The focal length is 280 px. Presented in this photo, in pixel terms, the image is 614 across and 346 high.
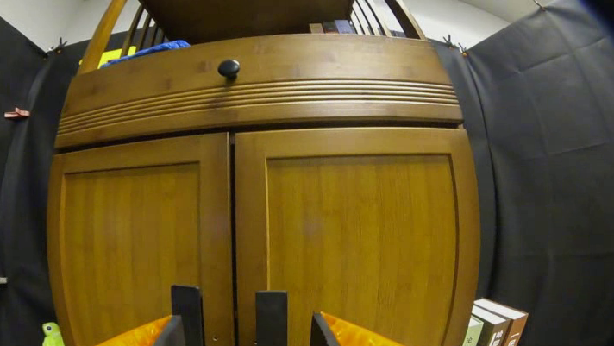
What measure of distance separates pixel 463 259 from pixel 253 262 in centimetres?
23.9

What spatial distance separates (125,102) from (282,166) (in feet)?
0.77

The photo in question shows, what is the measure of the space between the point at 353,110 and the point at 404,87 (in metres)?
0.08

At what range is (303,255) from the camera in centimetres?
27.0

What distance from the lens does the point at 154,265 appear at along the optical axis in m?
0.26

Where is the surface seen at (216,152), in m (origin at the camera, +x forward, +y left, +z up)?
(0.290, 0.099, 0.027)

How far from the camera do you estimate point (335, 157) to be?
0.29 metres

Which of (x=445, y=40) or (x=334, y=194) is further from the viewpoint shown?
(x=445, y=40)

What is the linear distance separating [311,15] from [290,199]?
0.72m

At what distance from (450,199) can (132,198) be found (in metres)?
0.37

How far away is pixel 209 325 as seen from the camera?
9.79 inches

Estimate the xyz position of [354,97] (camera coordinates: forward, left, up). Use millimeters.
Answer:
(308, -58, 99)

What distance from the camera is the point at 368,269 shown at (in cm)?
26.9

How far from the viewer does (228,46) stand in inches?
12.87

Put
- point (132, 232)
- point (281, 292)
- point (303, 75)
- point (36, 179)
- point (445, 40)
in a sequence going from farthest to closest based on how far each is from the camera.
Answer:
1. point (445, 40)
2. point (36, 179)
3. point (303, 75)
4. point (132, 232)
5. point (281, 292)

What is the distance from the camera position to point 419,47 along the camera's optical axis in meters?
0.34

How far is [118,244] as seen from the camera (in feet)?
0.85

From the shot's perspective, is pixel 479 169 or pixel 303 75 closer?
pixel 303 75

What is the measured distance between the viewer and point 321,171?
0.947 feet

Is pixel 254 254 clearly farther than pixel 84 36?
No

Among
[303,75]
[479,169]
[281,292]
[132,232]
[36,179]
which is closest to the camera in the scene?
[281,292]

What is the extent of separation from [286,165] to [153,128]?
0.552 ft

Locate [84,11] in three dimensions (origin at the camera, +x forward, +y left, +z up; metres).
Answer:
(1.226, 1.548, 1.481)
